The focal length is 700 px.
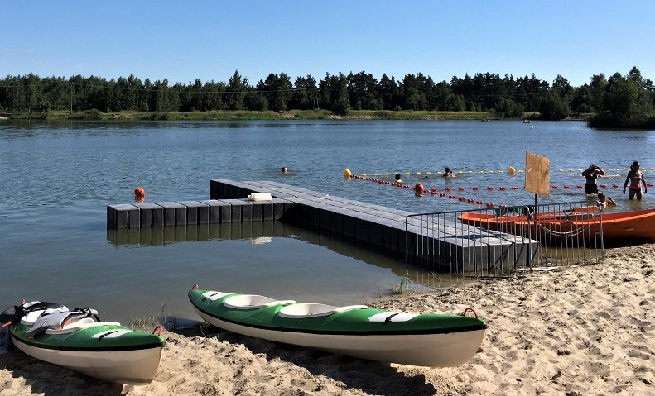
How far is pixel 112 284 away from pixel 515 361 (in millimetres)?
7584

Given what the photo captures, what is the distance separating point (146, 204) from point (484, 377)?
13.4 metres

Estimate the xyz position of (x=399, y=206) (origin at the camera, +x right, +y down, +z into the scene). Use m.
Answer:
(2.44, 0.28, 23.73)

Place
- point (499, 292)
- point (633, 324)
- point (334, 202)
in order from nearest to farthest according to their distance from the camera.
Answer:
1. point (633, 324)
2. point (499, 292)
3. point (334, 202)

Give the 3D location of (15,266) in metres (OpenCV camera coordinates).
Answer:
(-6.23, 1.37, 14.01)

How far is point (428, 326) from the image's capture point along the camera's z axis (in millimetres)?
7032

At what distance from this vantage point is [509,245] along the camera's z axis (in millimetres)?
12986

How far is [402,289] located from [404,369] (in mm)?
4438

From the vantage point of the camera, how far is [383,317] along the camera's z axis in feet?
24.8

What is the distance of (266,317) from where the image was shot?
879cm

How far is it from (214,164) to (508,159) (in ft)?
67.8

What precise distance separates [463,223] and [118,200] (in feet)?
47.7

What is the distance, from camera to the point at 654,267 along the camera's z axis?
12.1 metres

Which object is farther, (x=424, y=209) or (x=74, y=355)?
(x=424, y=209)

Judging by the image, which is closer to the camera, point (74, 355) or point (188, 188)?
point (74, 355)

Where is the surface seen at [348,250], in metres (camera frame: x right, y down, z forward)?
(0.46, 1.18, 15.67)

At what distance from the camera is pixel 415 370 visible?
7570 millimetres

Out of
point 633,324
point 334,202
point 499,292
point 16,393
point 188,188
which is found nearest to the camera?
point 16,393

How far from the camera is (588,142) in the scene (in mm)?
70025

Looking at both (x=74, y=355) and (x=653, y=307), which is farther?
(x=653, y=307)

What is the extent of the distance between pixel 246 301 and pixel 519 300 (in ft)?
13.0

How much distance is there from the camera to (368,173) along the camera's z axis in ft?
125
